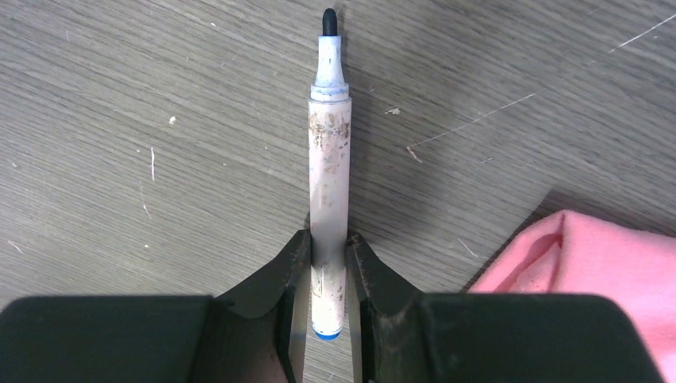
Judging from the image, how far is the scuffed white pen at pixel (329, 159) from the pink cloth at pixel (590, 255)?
about 9.7 centimetres
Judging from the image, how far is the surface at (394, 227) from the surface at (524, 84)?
about 7.0 centimetres
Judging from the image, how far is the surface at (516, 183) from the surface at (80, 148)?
about 18.2 centimetres
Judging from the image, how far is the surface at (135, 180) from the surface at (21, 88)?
about 5.6 centimetres
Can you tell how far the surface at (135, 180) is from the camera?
about 15.4 centimetres
